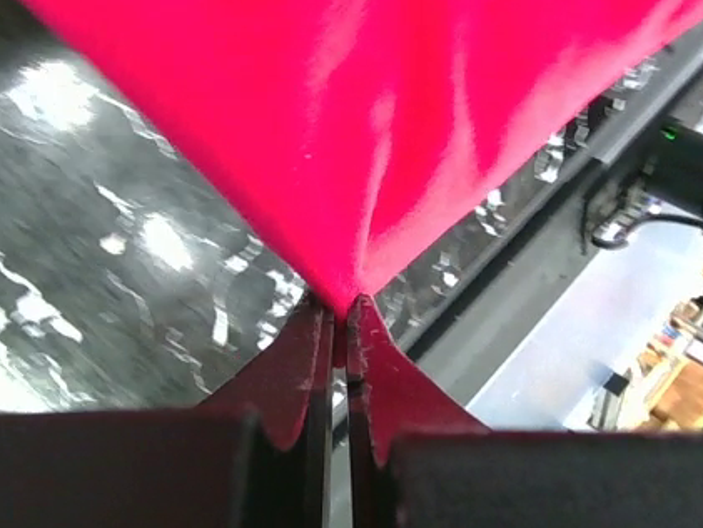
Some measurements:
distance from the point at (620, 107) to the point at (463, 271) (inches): 7
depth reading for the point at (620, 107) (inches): 18
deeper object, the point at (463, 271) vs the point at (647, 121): point at (647, 121)
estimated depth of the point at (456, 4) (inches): 6
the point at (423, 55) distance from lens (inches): 6
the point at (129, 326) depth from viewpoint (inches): 9
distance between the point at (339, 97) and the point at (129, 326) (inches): 5
